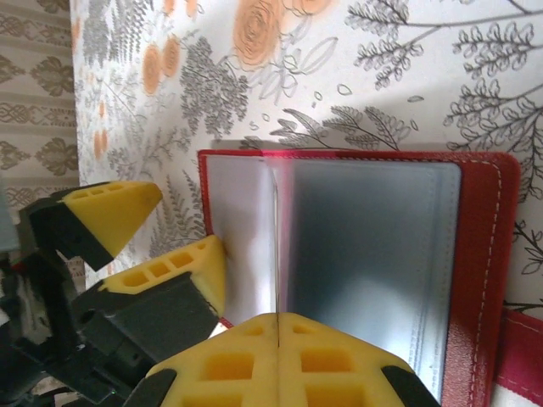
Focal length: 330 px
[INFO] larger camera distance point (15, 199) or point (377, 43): point (15, 199)
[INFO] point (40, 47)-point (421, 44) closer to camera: point (421, 44)
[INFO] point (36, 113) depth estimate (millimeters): 566
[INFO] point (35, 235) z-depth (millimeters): 187
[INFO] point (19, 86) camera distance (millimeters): 548
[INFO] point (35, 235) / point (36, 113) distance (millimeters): 499
